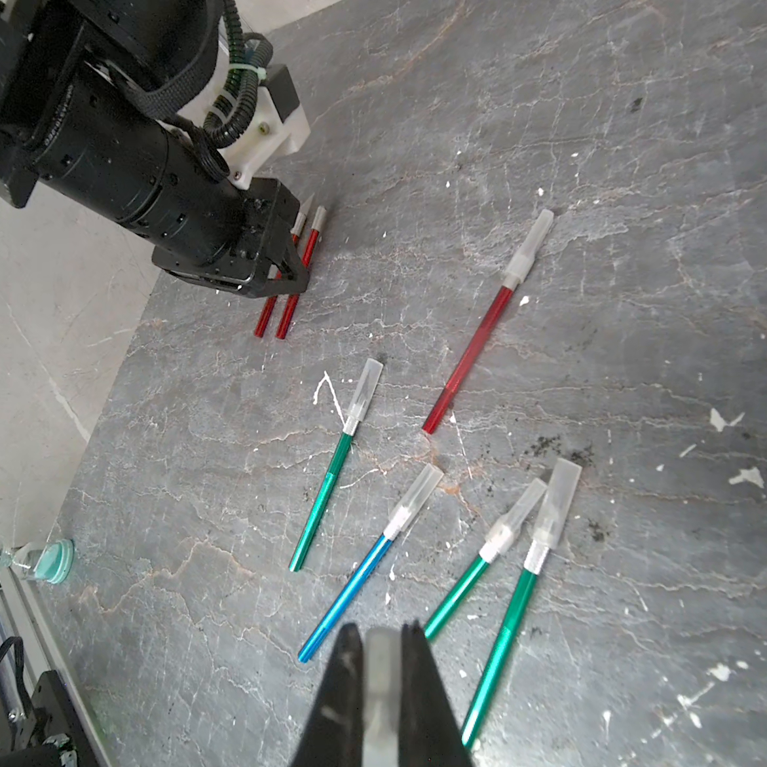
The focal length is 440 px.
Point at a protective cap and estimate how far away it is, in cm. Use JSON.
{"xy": [411, 503], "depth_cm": 25.6}
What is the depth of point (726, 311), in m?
0.202
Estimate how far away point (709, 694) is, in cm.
17.1
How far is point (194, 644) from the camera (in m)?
0.337
